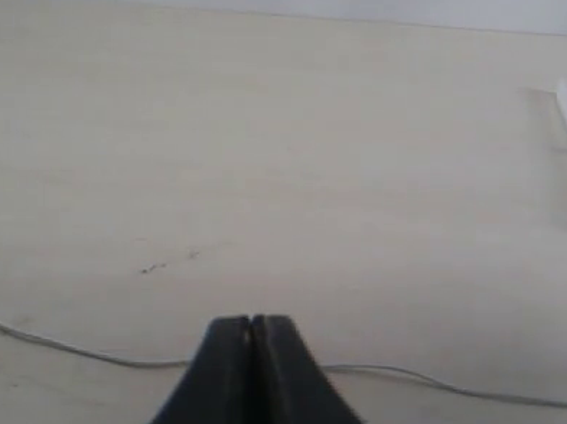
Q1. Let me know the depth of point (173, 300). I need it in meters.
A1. 0.360

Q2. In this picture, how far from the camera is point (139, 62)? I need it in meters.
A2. 0.557

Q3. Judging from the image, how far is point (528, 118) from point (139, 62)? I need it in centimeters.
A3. 30.6

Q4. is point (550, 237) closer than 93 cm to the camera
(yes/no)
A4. Yes

